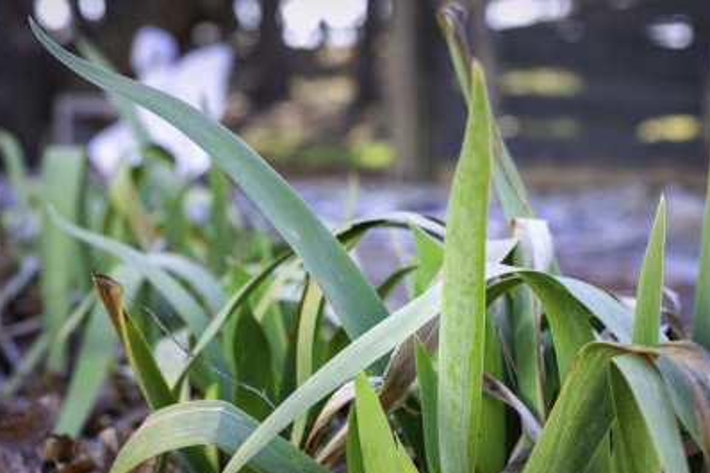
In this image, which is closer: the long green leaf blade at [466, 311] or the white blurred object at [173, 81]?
the long green leaf blade
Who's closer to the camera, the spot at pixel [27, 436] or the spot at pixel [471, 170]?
the spot at pixel [471, 170]
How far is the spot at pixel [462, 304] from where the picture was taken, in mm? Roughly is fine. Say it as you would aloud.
six hundred seventy-nine millimetres
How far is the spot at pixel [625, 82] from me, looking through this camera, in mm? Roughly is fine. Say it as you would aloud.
five thousand four hundred six millimetres
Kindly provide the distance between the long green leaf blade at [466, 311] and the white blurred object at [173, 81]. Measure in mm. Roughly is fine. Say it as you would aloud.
three thousand two hundred sixty-five millimetres
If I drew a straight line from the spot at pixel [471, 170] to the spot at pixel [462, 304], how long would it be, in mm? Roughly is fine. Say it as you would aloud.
sixty-four millimetres
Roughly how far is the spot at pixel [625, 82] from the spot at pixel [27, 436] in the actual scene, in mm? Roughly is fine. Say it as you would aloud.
four thousand six hundred ninety millimetres
